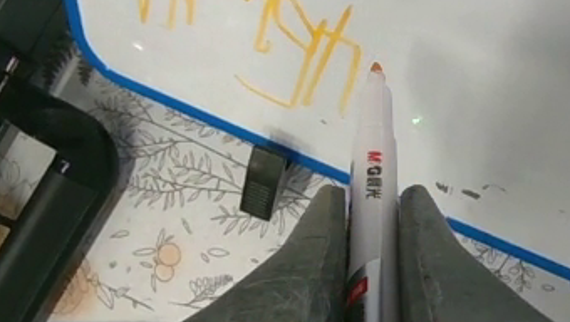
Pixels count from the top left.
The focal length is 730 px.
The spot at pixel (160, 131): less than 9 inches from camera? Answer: no
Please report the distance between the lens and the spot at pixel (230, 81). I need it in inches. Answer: 10.4 inches
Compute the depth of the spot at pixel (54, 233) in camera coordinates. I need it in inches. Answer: 12.4 inches
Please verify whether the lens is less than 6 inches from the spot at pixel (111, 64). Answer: no
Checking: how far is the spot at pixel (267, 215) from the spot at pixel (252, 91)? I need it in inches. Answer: 1.9 inches
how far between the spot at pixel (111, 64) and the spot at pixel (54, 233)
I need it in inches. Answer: 3.0 inches
